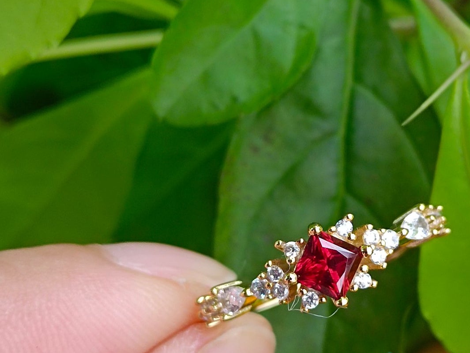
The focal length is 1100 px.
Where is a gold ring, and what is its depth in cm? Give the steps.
Pixel: (323, 266)
Edge pixels: (201, 314), (444, 218)
Size in the image = sqrt((444 - 201)^2 + (314 - 218)^2) = 261 px
Real size: about 2.0 cm
Depth = focal length * real size / size in the image = 1100 * 2.0 / 261 = 8.4 cm
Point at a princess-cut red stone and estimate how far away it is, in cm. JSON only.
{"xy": [327, 265], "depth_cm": 8.4}
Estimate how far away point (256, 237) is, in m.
0.087
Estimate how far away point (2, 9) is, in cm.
7.2
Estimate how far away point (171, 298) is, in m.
0.094
